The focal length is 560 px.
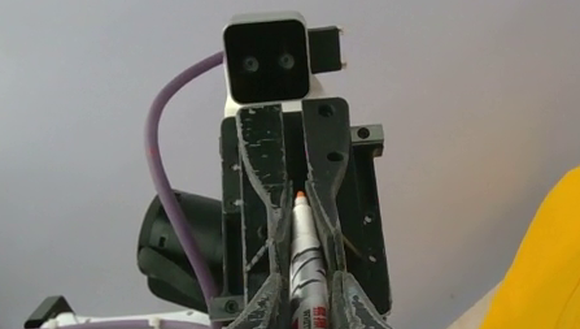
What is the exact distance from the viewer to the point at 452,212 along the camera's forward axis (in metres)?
0.797

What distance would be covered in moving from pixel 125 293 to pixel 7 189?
0.194 m

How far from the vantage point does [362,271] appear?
0.244 meters

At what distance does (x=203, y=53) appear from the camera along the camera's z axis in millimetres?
709

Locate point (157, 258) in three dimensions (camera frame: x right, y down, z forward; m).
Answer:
(-0.075, 0.054, 0.326)

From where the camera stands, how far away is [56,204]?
720 millimetres

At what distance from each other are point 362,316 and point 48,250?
70.7cm

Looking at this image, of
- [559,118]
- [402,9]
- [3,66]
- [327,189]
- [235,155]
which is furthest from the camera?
[559,118]

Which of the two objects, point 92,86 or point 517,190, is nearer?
point 92,86

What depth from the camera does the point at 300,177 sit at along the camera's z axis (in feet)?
0.831

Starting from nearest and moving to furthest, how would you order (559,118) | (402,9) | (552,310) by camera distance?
(552,310)
(402,9)
(559,118)

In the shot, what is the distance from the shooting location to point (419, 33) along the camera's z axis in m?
0.739

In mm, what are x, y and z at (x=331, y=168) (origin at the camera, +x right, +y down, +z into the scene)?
(18, 2, 238)

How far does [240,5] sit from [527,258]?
1.579 feet

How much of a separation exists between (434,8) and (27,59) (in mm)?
502

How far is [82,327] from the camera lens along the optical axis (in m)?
0.429

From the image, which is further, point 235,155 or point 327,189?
point 235,155

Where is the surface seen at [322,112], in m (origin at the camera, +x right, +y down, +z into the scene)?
(0.016, -0.024, 0.263)

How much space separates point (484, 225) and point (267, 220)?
64.9cm

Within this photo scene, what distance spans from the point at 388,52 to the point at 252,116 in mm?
511

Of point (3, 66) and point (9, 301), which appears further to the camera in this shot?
point (9, 301)

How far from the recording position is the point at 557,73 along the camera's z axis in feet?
2.542

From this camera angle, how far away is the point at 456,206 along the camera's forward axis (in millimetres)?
794
